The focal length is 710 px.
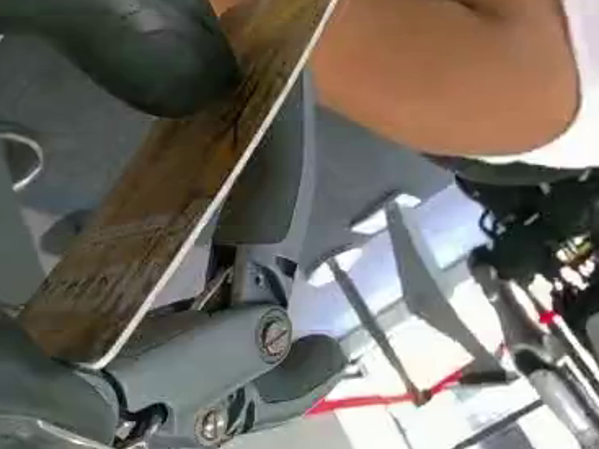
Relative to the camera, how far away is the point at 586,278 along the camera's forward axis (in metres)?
1.712

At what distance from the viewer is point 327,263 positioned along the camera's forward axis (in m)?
3.927

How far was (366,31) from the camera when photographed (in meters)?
0.531

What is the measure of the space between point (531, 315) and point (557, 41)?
1.356 meters

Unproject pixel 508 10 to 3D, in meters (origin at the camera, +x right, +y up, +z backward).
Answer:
(0.156, 0.163, -0.549)

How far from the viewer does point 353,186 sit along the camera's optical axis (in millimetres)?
3260

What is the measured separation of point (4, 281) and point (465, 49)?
34.68 inches

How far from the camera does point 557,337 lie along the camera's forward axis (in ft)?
5.824

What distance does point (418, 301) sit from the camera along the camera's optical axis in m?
3.479

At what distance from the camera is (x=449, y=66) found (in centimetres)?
54.3

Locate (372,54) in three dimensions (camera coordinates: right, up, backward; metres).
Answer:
(0.054, 0.128, -0.534)

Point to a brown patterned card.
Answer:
(201, 165)

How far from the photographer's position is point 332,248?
3.791 meters
